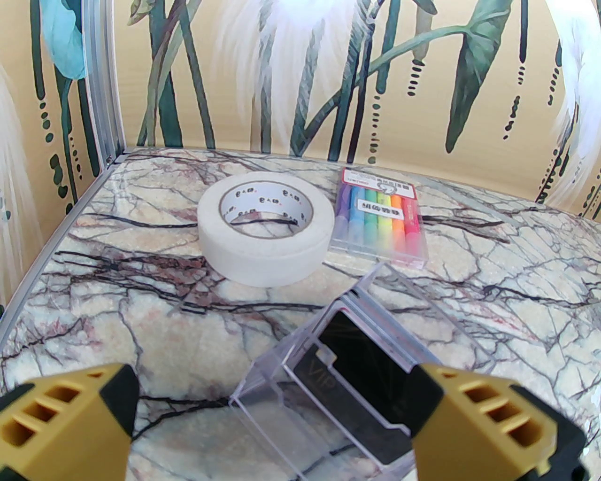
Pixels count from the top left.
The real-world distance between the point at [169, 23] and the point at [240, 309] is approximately 36.5 centimeters.
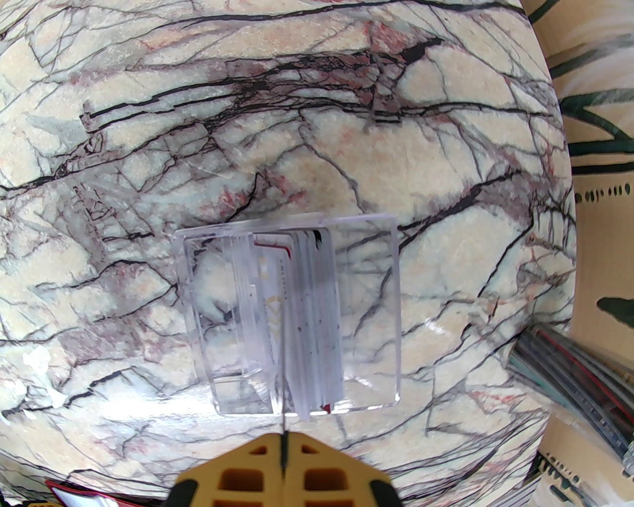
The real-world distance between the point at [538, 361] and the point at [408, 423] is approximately 12.6 centimeters.
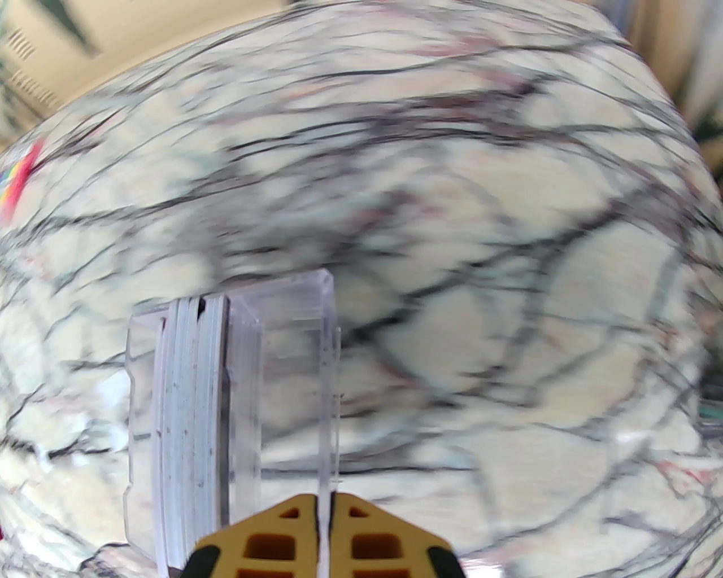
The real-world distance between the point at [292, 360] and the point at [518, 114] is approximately 23.0 centimeters.
